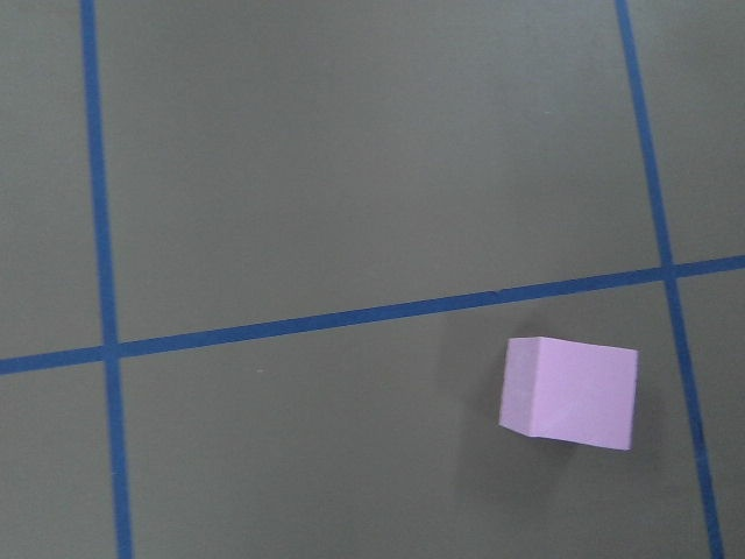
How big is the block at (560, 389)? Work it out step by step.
Real size ≈ 7.9 cm
Opposite edges: (504, 382), (633, 400)
Apparent size = √((633 − 504)² + (400 − 382)²) = 130 px
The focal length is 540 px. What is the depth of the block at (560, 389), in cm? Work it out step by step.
Depth = focal length × real size ÷ apparent size = 540 × 7.9 ÷ 130 = 32.8 cm
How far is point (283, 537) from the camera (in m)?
0.346
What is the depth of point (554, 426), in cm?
30.4
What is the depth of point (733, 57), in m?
0.412
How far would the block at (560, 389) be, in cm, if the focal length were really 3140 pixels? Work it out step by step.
Depth = focal length × real size ÷ apparent size = 3140 × 7.9 ÷ 130 = 190.8 cm
